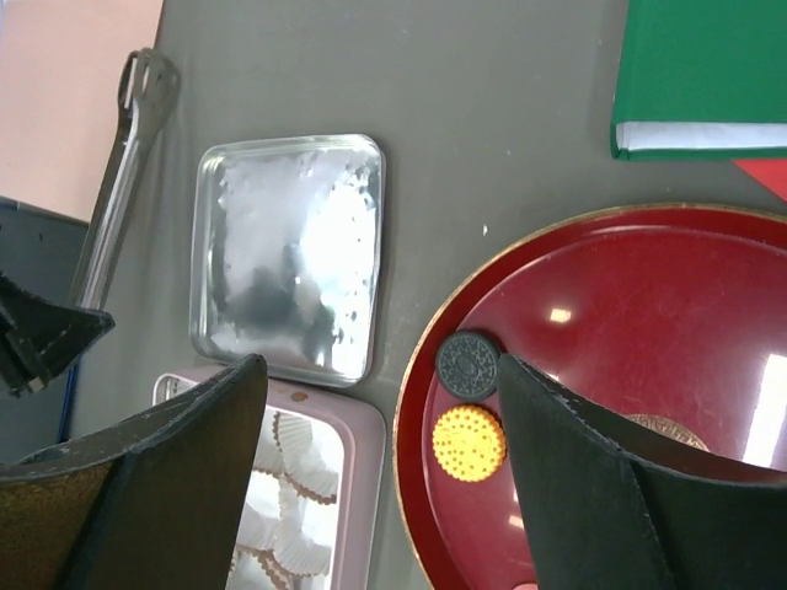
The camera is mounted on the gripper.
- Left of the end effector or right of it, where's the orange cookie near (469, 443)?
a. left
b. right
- b
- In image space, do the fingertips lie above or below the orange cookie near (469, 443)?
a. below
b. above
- b
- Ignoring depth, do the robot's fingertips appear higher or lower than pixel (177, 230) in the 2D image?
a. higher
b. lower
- b
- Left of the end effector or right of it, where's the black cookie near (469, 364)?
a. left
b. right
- b
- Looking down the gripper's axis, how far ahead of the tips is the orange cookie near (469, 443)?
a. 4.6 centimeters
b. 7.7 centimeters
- a
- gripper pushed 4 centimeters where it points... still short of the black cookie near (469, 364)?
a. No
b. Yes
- b
